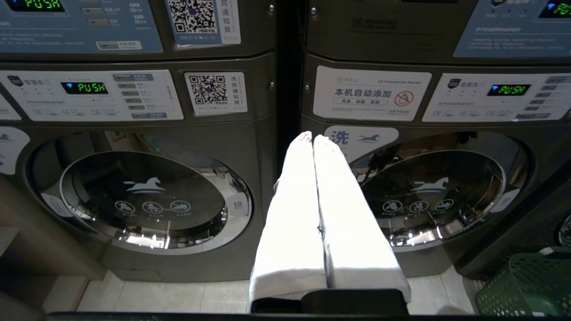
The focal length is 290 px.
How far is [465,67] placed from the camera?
1.570 ft

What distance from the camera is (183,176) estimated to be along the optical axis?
0.71 metres

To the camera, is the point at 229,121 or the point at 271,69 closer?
the point at 271,69

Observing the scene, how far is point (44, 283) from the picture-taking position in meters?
1.15

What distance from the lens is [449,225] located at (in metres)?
0.91

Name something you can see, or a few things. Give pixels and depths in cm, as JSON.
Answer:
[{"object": "green laundry basket", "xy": [531, 286], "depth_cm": 112.5}]

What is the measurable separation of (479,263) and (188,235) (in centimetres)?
108.7

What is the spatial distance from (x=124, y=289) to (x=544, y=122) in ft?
4.70

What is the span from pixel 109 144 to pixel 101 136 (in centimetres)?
2.7

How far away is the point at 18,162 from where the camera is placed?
638 mm

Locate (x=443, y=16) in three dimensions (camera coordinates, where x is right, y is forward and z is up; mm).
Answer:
(222, 416, 209)

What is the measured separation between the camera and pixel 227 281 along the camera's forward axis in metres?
1.18

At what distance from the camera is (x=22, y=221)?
83.8cm

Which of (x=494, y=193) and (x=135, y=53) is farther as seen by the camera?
(x=494, y=193)

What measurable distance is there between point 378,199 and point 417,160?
0.16m

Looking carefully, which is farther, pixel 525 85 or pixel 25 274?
pixel 25 274

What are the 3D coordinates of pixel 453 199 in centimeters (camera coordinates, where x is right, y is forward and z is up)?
(45.5, 80.2, -9.7)

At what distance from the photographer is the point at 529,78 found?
0.49 m
